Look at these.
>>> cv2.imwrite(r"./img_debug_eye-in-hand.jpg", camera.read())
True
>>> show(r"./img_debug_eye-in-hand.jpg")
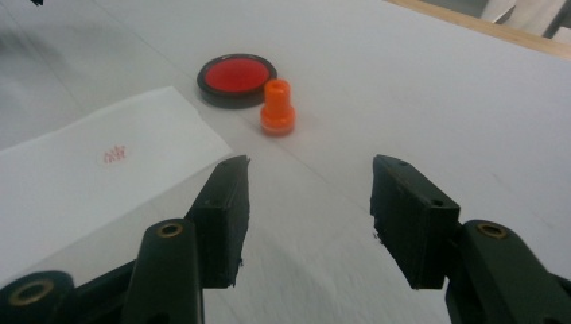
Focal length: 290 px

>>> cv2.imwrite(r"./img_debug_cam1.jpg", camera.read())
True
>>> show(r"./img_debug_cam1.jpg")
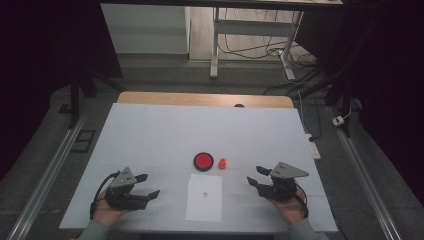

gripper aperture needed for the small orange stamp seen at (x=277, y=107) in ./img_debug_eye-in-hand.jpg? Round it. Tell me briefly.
Around 0.02 m, I'd say.
